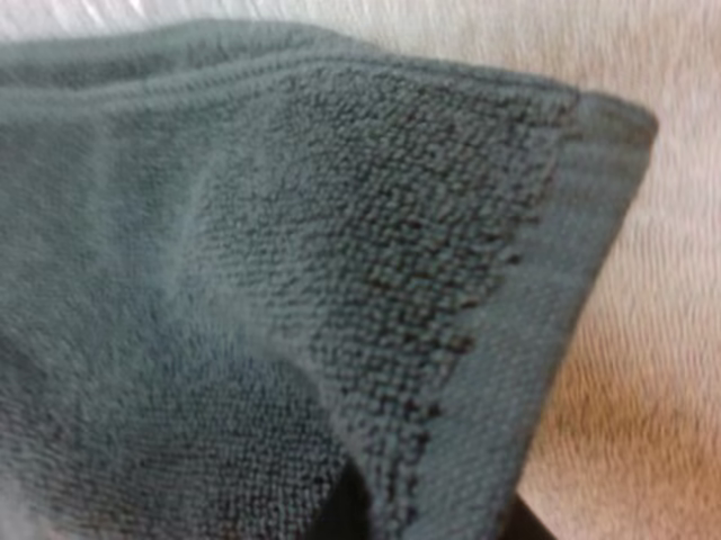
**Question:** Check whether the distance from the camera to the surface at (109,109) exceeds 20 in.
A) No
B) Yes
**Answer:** A)

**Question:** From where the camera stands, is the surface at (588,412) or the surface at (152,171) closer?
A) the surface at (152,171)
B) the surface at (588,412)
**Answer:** A)

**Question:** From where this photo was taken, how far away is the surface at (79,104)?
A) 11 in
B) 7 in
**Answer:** B)

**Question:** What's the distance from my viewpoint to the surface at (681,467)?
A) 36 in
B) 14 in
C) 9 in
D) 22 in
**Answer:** C)

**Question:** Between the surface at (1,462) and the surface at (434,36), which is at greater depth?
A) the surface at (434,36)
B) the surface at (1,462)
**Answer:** A)

